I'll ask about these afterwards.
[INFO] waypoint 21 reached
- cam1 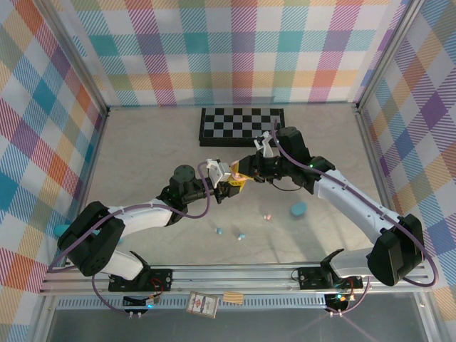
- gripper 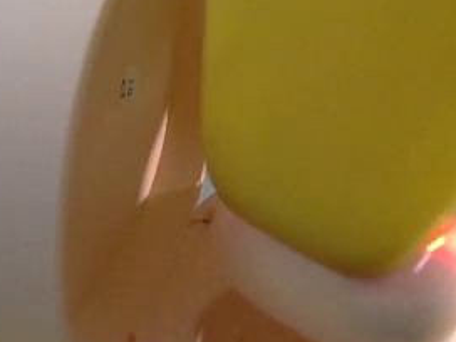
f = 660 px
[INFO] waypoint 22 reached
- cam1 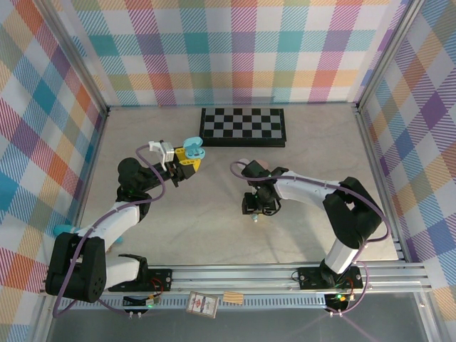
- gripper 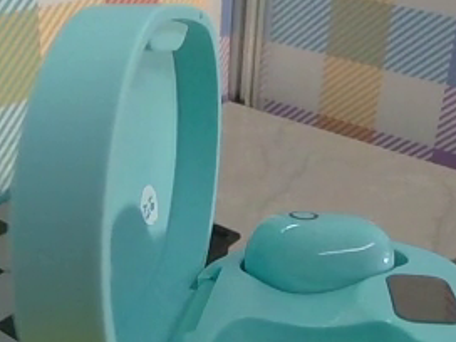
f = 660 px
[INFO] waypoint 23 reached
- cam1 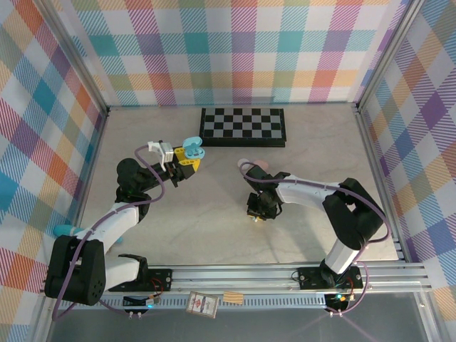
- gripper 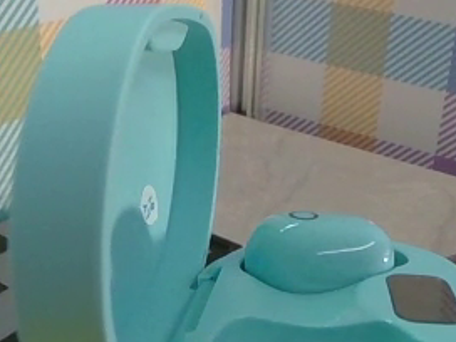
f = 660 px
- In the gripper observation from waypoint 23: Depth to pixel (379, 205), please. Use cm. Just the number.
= 69.5
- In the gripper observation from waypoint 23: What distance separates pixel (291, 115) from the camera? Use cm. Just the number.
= 96.9
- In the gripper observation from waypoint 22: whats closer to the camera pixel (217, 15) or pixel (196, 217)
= pixel (196, 217)
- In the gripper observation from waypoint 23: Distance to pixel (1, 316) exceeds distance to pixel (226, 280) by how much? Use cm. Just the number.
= 38.1
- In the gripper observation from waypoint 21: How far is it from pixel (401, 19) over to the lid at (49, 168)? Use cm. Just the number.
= 2.3
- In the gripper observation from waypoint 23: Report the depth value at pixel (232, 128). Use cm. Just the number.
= 87.6
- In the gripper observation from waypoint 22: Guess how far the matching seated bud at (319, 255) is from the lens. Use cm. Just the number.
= 8.5
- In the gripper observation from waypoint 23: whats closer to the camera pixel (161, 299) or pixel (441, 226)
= pixel (161, 299)
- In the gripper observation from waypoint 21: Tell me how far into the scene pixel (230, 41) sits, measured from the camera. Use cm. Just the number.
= 4.0
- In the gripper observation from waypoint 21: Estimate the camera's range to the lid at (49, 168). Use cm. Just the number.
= 4.2
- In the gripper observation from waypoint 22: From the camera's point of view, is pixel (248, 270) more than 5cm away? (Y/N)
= Y
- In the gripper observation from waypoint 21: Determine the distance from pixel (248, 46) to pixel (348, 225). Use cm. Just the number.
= 1.2
